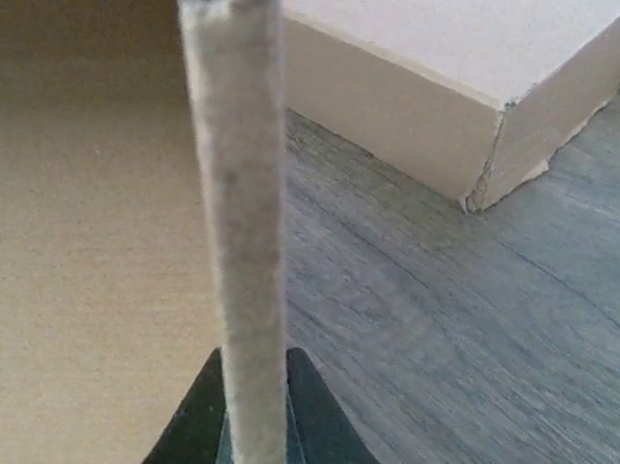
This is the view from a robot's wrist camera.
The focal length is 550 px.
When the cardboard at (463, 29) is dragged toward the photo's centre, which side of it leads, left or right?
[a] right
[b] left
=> b
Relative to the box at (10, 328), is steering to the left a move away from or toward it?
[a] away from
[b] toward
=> b
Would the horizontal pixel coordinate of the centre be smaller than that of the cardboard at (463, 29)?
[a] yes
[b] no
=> a
